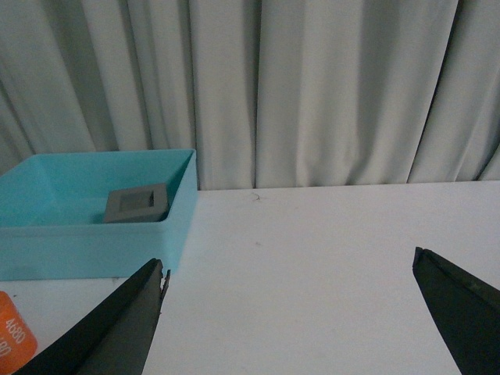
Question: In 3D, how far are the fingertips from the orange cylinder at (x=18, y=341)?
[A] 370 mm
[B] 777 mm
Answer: A

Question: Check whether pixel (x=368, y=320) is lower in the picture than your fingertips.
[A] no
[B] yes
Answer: B

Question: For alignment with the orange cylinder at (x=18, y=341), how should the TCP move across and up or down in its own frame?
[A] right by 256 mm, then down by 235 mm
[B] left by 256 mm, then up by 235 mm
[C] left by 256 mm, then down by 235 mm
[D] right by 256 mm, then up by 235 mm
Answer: C

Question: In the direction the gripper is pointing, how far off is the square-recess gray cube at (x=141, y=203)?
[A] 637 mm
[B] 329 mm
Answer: B

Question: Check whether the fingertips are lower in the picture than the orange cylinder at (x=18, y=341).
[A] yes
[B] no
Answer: B

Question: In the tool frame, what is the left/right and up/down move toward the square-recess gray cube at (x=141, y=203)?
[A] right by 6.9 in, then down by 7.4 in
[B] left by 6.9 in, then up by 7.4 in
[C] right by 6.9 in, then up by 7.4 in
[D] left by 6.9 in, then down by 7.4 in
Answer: D

